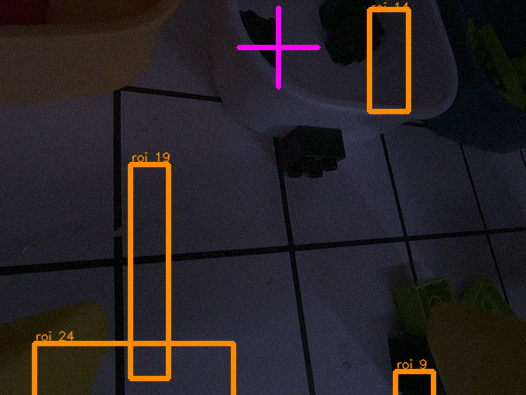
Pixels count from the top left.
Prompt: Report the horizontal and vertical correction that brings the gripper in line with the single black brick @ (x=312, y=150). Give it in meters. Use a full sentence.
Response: Lining up the fingers on the single black brick @ (x=312, y=150) means moving them 0.028 m right and 0.013 m up.

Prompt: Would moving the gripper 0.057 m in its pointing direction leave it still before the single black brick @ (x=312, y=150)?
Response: yes

